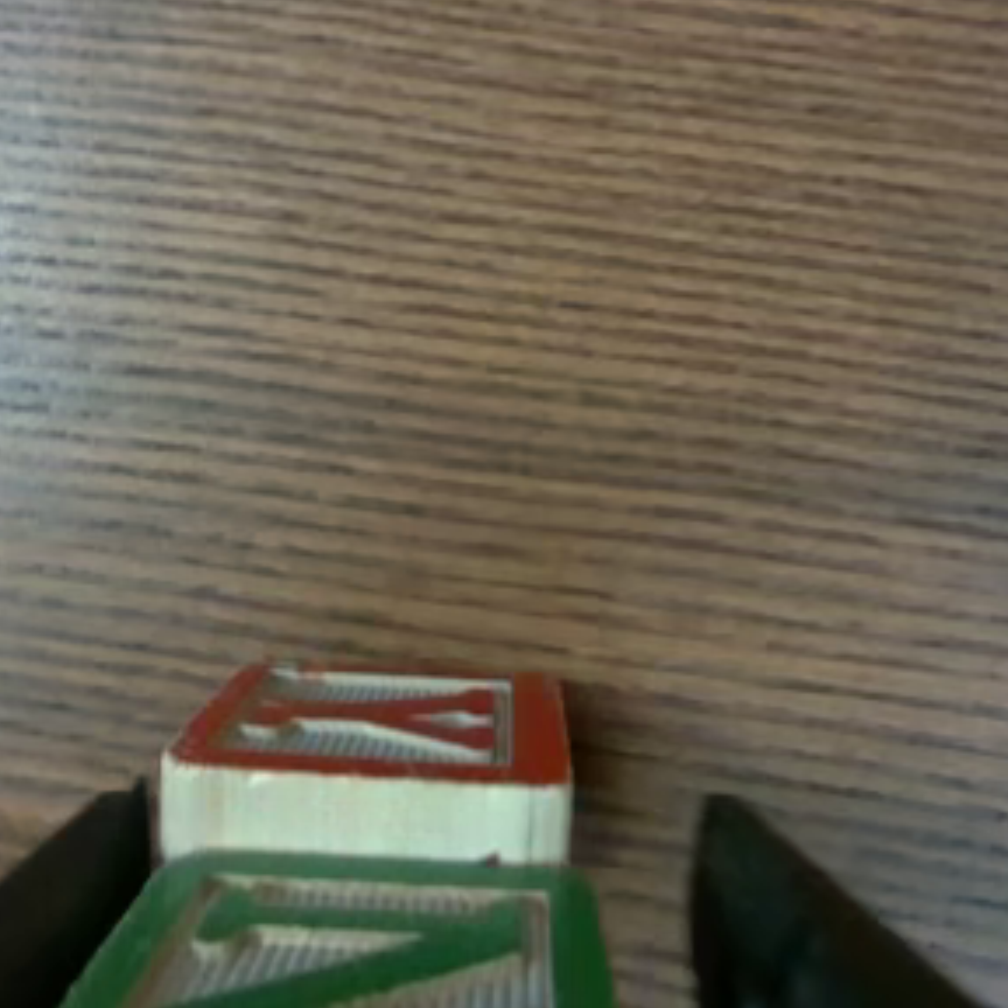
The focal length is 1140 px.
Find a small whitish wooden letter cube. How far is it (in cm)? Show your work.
Position in the image: (334, 761)
Edges: (163, 759), (569, 768)
Size in the image = sqrt((569 - 163)^2 + (768 - 759)^2) = 406 px
True size: about 3.0 cm
Depth = focal length * true size / size in the image = 1140 * 3.0 / 406 = 8.4 cm
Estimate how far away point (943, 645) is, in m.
0.107
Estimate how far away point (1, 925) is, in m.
0.069
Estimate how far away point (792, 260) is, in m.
0.106
